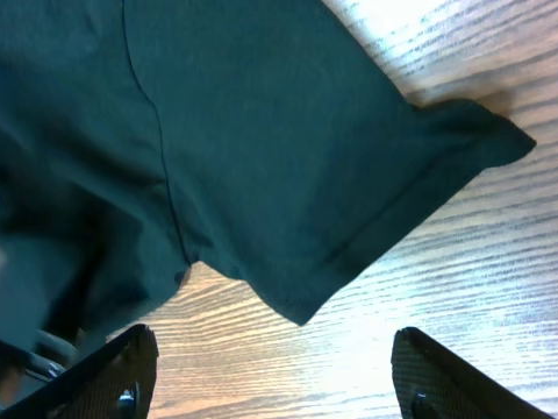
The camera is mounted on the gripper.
**The spot at pixel (356,224) is how far from the camera?**
7.5 inches

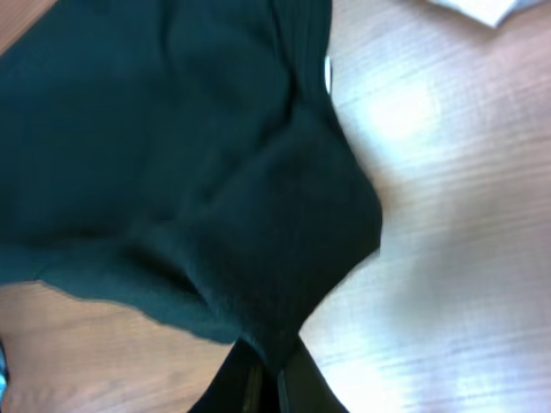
**The spot at pixel (498,24) is how far from the camera?**
11.3 inches

